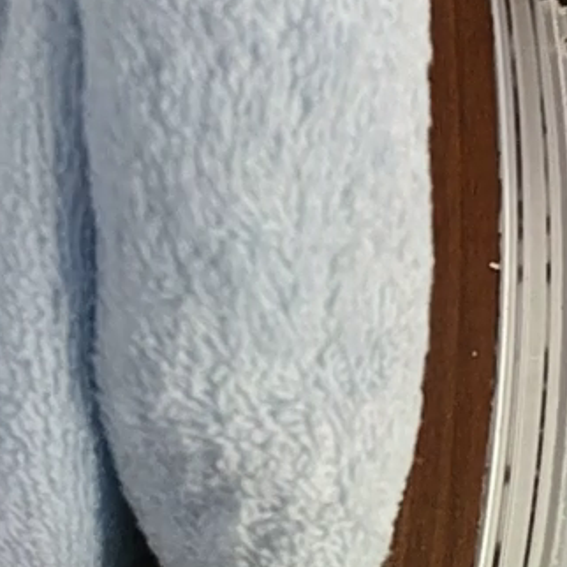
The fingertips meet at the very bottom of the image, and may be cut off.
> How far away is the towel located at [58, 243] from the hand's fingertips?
2.6 in
